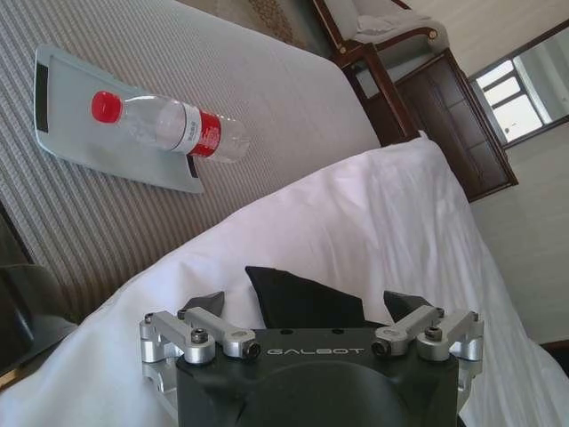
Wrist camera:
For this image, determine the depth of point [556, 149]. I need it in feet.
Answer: Maybe 9.4 ft.
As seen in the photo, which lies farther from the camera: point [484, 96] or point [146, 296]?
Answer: Point [484, 96] is deeper.
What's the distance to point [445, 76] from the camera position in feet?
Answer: Close to 8.8 ft.
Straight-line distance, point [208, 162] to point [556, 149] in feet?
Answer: approx 11.0 ft
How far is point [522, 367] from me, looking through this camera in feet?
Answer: Roughly 3.0 ft from the viewpoint.
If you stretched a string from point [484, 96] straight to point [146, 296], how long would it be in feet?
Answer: I'd say 11.3 ft.
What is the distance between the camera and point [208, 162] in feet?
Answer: I'd estimate 1.7 ft.
